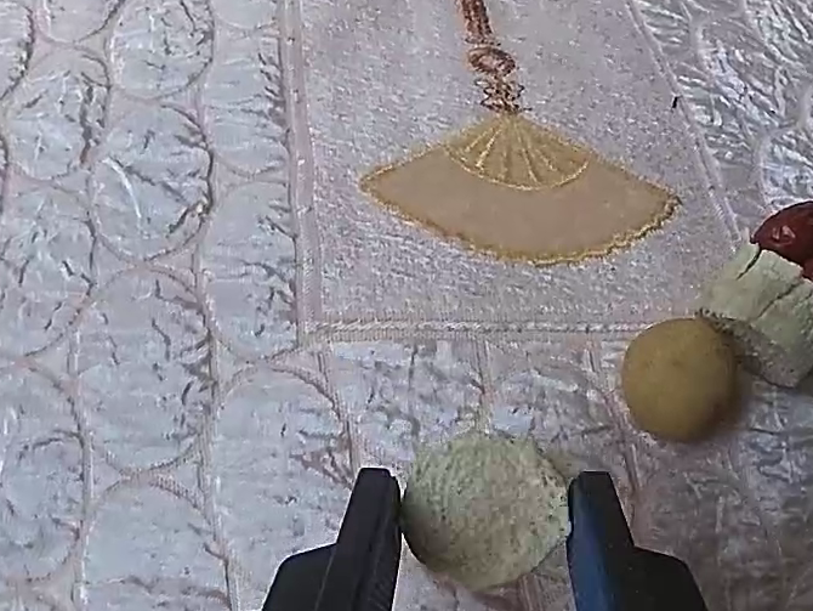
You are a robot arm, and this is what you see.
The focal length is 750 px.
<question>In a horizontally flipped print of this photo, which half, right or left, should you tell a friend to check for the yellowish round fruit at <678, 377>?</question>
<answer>left</answer>
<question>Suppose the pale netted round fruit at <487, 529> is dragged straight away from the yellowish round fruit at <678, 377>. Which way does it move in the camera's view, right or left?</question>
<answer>left</answer>
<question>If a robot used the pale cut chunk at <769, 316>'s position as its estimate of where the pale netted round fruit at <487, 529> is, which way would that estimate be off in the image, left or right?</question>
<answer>right</answer>
